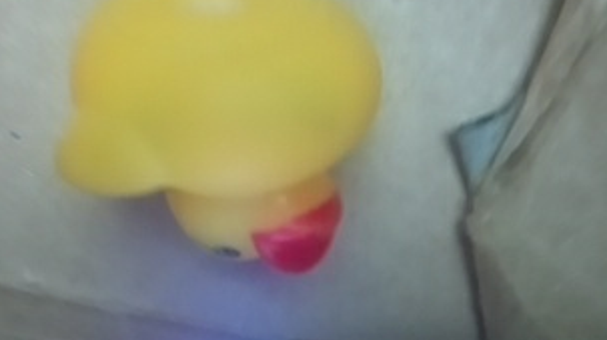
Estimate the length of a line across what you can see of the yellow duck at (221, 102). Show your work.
Actual size ≈ 3.0 cm
Opposite edges: (75, 55), (353, 145)
Apparent size = √((353 - 75)² + (145 - 55)²) = 292 px
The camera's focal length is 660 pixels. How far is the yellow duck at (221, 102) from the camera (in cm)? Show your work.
Distance = focal length · actual size / apparent size = 660 · 3.0 / 292 = 6.8 cm
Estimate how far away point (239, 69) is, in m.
0.062
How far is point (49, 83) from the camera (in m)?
0.082
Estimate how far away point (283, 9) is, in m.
0.065
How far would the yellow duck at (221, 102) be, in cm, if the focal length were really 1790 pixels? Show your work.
Distance = focal length · actual size / apparent size = 1790 · 3.0 / 292 = 18.4 cm
